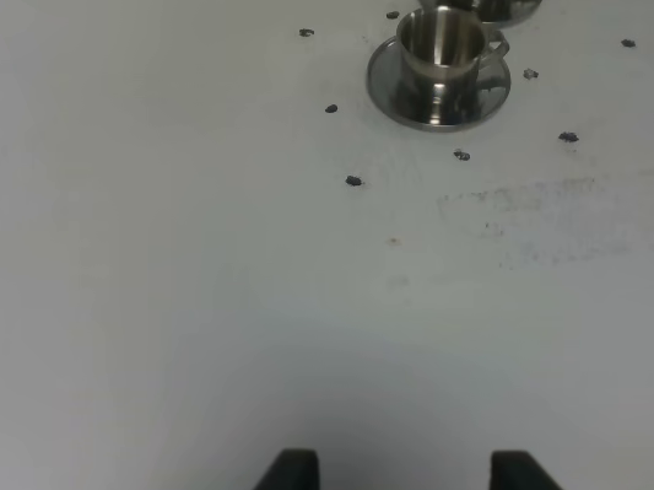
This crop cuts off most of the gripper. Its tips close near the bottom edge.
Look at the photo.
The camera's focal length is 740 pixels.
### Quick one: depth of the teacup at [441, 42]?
Its depth is about 47.4 cm.

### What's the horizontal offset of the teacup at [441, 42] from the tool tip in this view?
About 3.1 cm to the right.

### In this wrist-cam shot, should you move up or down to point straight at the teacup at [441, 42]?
Go up.

